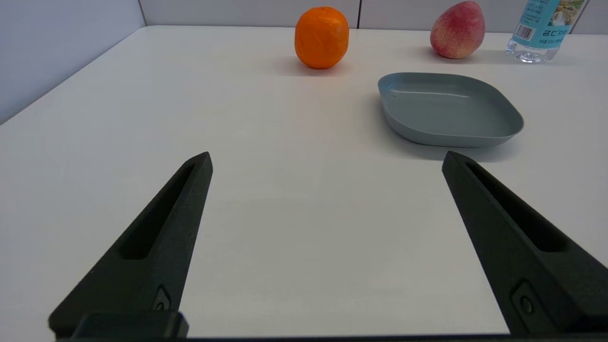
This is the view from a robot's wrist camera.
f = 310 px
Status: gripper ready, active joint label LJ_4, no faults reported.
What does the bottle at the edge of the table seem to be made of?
Clear plastic
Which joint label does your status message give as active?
LJ_4
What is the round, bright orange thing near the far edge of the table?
It looks like an orange, possibly a toy one.
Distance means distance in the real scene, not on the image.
Please determine how far apart pixel <465, 99> and pixel <231, 99> are.
Approximately 275 millimetres.
Work out how far pixel <359, 46> is from the shallow grey rounded-rectangle tray at pixel <448, 110>.
Roughly 230 millimetres.
Find the distance between the shallow grey rounded-rectangle tray at pixel <448, 110> and the camera.
343 millimetres, roughly.
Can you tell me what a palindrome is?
A palindrome is a word or phrase that reads the same forwards and backwards.
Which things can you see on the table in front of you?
An orange, a peach, a tray and a bottle
